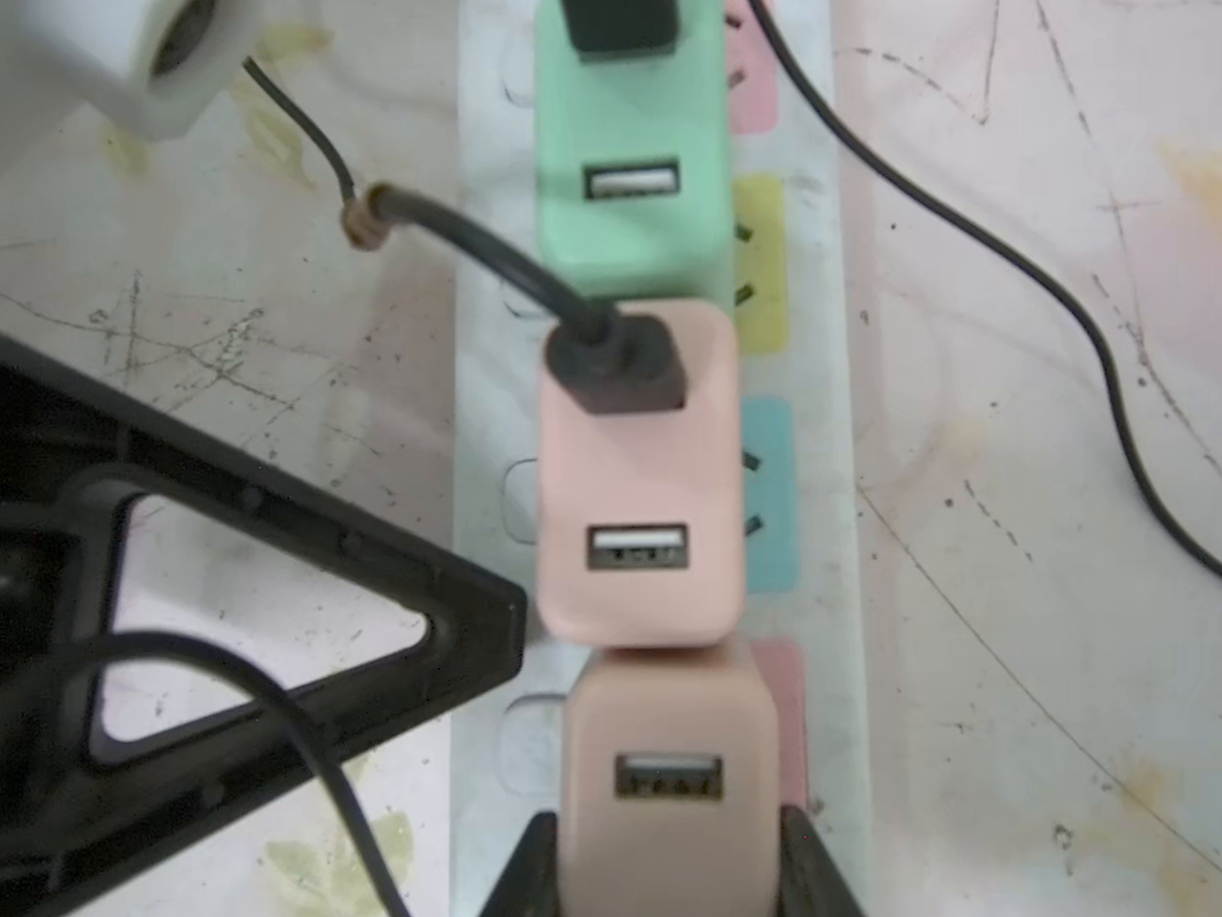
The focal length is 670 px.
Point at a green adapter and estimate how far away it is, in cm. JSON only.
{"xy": [632, 120], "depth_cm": 9.0}
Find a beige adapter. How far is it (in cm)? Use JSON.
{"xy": [672, 735], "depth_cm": 7.9}
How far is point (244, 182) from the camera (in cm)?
17.1
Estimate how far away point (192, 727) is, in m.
0.091
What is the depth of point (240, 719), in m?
0.091
